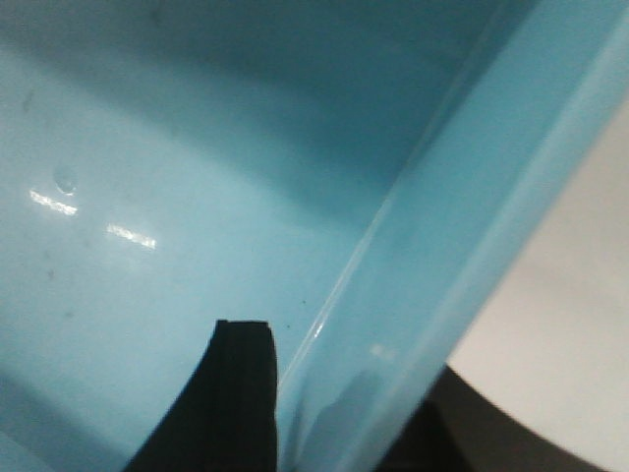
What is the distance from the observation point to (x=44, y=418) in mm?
202

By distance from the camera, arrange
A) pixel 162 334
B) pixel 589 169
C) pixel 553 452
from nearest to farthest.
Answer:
pixel 553 452
pixel 589 169
pixel 162 334

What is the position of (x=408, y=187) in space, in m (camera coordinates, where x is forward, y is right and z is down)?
(0.160, 0.031, -0.011)

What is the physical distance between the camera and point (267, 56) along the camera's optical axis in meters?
0.168

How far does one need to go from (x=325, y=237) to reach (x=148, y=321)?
0.078 m

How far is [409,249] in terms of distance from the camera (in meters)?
0.133

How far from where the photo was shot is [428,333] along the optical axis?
0.360 feet

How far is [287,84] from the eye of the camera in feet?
0.554

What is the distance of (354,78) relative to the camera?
164 mm

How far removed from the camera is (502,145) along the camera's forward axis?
0.095m

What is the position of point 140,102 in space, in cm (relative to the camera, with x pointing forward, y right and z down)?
(18.0, -6.4, -4.3)

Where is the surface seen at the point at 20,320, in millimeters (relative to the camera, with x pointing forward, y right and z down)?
(204, -122, 42)

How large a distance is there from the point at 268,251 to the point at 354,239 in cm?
3.2

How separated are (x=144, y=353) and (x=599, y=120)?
182 mm

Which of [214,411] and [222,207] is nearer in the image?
[214,411]

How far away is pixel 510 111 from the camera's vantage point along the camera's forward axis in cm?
10.5

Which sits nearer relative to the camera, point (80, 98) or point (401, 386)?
point (401, 386)

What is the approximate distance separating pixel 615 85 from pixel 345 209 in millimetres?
88

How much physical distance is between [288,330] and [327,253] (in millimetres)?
33

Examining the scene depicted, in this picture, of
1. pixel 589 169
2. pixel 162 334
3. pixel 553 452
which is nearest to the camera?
pixel 553 452

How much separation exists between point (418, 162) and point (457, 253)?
61 millimetres

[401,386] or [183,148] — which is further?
[183,148]

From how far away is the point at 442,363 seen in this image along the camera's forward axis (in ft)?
0.266
